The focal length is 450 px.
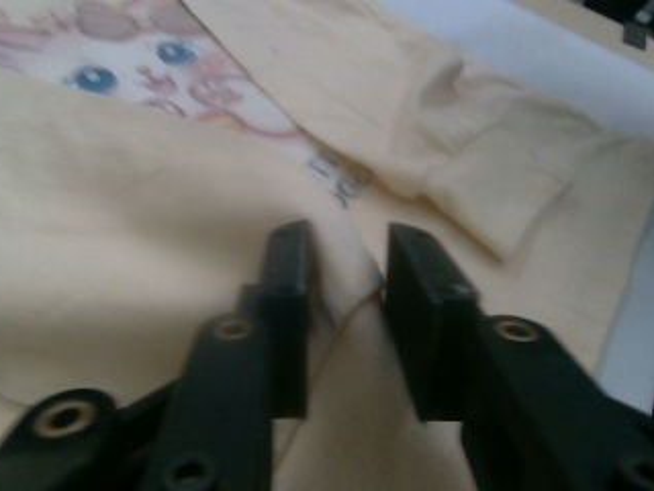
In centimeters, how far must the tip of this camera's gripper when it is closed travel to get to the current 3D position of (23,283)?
9.7

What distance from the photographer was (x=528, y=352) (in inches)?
2.68

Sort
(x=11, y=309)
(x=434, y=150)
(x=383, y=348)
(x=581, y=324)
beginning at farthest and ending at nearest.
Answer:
(x=434, y=150)
(x=581, y=324)
(x=11, y=309)
(x=383, y=348)

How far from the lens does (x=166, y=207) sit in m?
0.170

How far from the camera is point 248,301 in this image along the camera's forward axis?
0.085m

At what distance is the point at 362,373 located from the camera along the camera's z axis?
0.299ft

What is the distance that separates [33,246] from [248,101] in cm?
12.3

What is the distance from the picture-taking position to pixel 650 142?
0.274m

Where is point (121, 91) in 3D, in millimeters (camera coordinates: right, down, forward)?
(-100, -75, 211)

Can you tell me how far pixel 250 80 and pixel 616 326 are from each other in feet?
0.674

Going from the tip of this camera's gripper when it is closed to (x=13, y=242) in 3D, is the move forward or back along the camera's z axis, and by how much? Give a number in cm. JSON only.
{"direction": "forward", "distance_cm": 3.1}

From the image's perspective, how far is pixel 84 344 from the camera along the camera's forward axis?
122 millimetres

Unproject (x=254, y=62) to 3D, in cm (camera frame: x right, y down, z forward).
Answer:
(-4.0, -10.1, 24.4)

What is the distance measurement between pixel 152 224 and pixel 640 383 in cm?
19.4

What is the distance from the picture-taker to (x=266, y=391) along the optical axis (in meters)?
0.060

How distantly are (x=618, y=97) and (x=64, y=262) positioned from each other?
341 millimetres

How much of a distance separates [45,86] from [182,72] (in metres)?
0.065

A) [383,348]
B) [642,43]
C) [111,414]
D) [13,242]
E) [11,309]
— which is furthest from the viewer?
[642,43]

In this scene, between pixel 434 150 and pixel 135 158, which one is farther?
pixel 434 150

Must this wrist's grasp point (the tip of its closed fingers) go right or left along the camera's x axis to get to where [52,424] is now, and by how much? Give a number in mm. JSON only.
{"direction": "left", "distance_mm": 41}

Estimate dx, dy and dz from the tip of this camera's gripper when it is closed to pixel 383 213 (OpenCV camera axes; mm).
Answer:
(21, -22, 83)

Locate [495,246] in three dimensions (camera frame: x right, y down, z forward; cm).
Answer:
(7.1, 0.1, 19.2)

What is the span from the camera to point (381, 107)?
0.243 metres

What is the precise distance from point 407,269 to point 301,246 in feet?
0.075

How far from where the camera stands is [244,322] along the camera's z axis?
0.246ft

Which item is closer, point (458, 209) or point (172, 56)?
point (458, 209)

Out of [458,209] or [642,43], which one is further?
[642,43]
